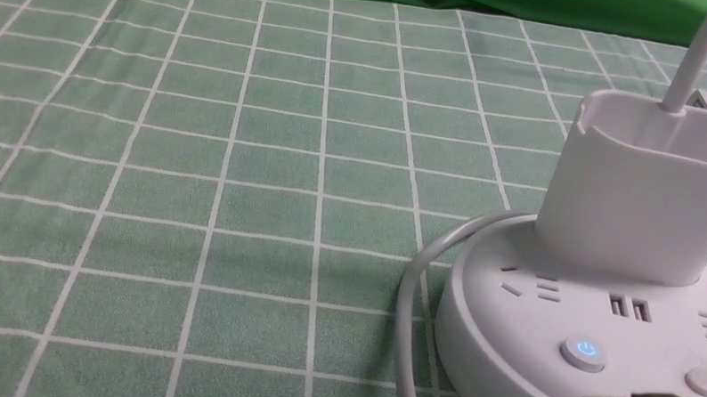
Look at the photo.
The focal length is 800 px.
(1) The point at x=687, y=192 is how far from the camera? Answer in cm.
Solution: The camera is 30 centimeters from the point at x=687, y=192.
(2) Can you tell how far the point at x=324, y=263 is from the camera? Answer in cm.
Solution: Somewhere near 35 centimeters.
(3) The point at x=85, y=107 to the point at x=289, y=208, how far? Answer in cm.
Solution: That's roughly 13 centimeters.
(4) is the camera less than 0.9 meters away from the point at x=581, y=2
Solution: yes
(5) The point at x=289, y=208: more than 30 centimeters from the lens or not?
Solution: yes
